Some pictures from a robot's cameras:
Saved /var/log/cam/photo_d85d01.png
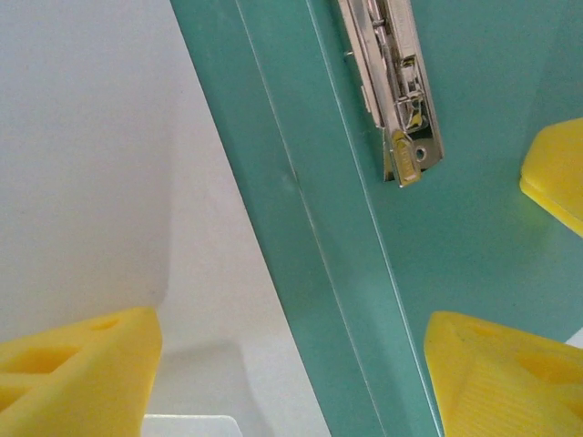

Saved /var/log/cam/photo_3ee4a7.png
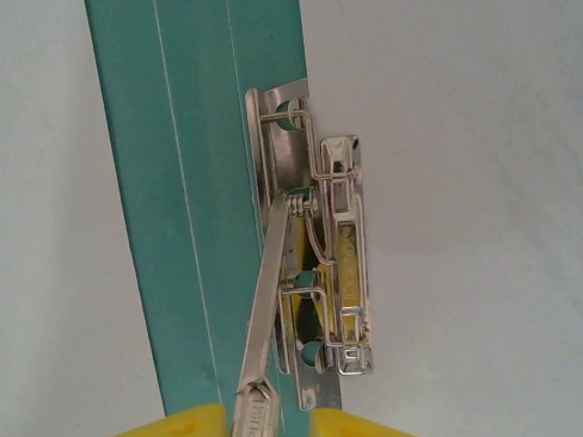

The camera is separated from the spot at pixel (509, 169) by 0.133 m.
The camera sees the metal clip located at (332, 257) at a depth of 0.131 m.
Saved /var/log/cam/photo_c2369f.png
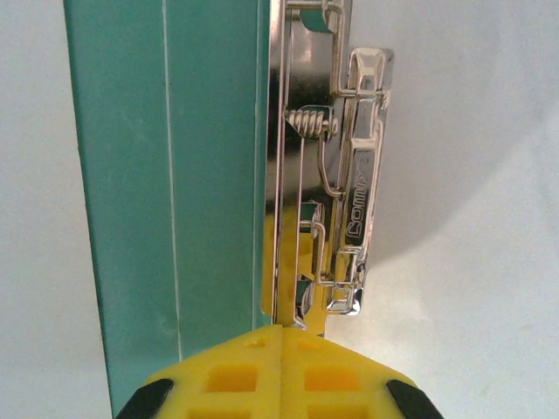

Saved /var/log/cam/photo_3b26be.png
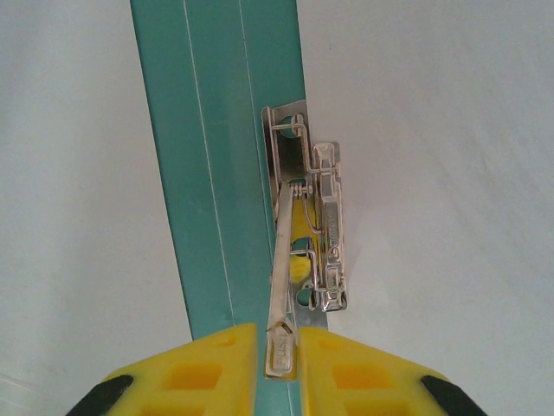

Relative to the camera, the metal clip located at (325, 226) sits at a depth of 0.134 m.
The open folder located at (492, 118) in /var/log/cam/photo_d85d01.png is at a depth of 0.138 m.
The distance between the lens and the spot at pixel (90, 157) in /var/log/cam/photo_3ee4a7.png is 0.138 m.
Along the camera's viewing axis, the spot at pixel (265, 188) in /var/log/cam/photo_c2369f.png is 0.080 m out.
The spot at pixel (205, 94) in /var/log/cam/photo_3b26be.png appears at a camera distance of 0.125 m.
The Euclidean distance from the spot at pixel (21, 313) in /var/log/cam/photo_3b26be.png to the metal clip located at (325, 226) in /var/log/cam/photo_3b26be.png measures 0.134 m.
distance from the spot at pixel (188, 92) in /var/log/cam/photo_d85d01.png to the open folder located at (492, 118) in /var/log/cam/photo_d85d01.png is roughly 0.114 m
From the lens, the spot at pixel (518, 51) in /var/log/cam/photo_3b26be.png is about 0.130 m away.
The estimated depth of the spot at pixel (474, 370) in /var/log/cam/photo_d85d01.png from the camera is 0.071 m.
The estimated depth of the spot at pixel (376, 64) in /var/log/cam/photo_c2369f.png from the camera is 0.073 m.
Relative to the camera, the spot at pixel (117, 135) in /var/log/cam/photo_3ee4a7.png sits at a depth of 0.136 m.
